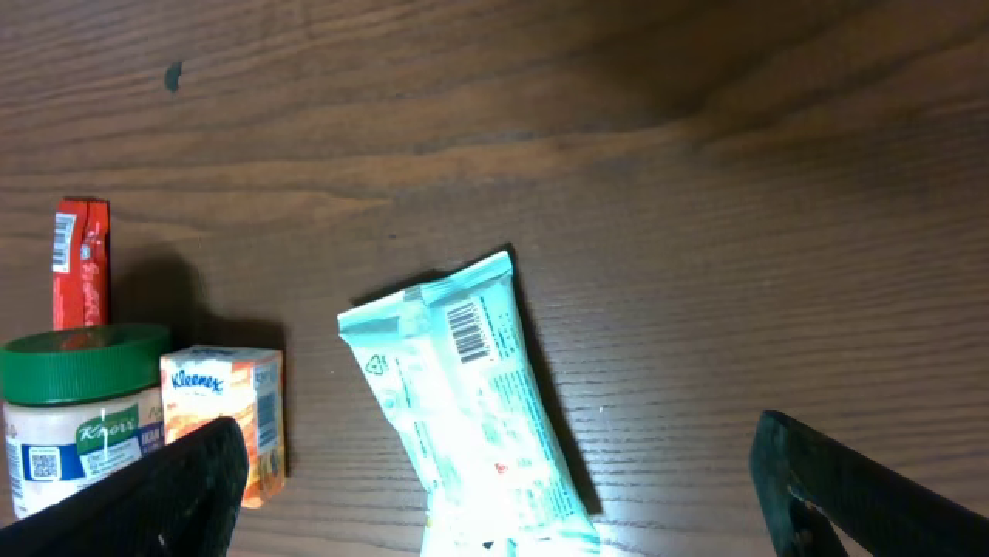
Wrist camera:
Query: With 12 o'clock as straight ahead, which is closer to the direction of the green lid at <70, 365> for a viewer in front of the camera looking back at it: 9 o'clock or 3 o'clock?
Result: 3 o'clock
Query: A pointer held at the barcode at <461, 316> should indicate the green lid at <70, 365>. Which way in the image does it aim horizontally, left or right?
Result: Left
